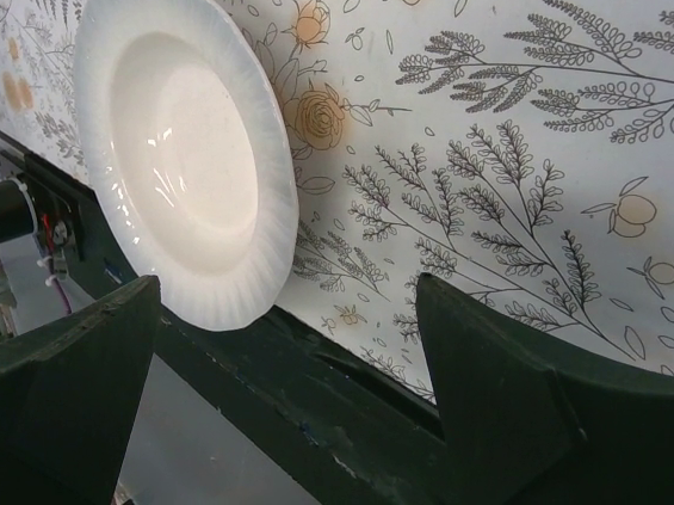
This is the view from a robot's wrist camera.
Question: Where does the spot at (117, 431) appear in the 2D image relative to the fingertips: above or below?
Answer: Below.

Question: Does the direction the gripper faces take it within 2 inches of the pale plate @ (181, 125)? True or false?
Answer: False.

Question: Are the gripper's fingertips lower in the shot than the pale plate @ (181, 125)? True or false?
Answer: True.

